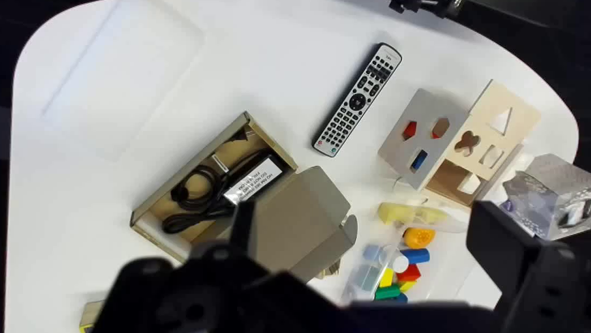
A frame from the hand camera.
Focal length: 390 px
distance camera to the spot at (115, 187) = 639 millimeters
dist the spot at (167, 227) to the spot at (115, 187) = 107 millimeters
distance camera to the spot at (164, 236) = 669 millimeters
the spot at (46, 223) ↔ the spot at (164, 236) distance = 189 millimeters
